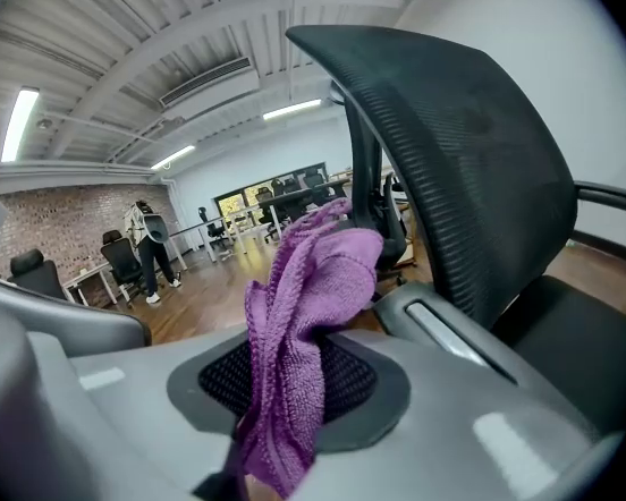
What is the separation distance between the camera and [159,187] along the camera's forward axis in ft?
11.628

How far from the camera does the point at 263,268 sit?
6.570 feet

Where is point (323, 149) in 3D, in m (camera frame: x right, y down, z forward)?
(0.352, -2.761, 4.252)

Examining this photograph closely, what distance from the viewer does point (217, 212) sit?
14.566 feet

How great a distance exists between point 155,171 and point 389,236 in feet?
17.635

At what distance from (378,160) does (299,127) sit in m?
4.276

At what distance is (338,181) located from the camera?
102.1 centimetres

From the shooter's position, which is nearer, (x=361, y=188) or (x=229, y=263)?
(x=361, y=188)

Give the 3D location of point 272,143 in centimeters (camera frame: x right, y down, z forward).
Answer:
(-101.3, -285.0, 396.4)

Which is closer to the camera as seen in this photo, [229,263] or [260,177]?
[229,263]

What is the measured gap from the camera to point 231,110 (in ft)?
8.944

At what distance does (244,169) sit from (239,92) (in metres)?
2.323

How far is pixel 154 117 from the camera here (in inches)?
67.45

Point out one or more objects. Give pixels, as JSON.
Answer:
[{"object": "purple cloth", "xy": [299, 316]}]

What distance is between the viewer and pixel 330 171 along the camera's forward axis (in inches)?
178.52

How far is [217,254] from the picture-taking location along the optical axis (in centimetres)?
325.8

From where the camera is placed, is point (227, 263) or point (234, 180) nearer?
point (227, 263)

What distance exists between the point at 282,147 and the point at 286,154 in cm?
20.5
